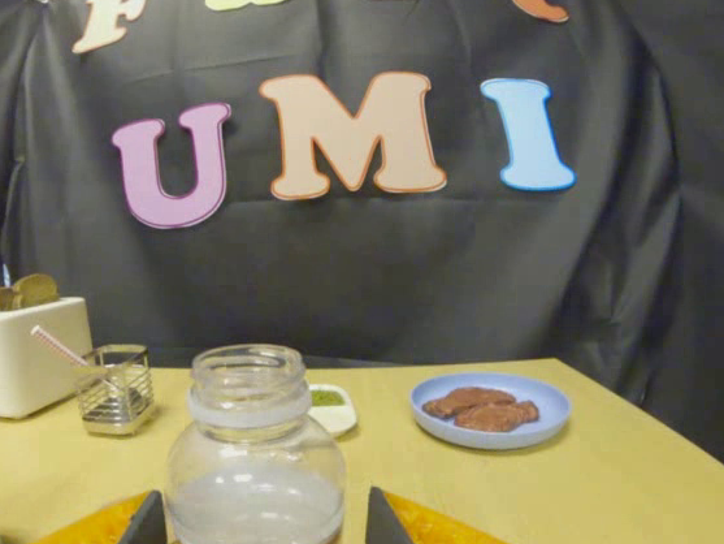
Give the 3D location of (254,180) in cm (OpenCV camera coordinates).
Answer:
(-20.4, -21.2, 80.8)

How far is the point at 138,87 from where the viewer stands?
84.4 cm

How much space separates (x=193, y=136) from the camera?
2.695 feet

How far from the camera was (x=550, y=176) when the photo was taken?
77.4 cm

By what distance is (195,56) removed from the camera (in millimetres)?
820

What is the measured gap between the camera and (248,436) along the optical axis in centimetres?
11.3

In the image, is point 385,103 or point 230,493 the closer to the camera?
point 230,493

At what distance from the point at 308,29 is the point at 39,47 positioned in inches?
36.28

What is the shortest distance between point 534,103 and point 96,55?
1.093m

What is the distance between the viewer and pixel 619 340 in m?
0.737

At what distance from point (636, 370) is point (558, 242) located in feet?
1.129

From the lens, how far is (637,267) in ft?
2.434

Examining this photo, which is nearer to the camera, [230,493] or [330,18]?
[230,493]

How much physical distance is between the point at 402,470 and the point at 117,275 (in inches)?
32.27

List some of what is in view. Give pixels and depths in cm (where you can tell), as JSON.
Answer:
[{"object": "uncapped bottle", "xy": [255, 510], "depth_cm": 10.3}, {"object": "table", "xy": [632, 499]}, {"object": "wire holder", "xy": [116, 389]}, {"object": "toaster", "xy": [21, 355], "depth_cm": 42.8}, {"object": "plate", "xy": [491, 440], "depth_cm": 36.9}]

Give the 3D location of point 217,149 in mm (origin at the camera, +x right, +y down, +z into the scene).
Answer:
(-282, -299, 814)

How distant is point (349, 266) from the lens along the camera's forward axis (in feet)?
2.641
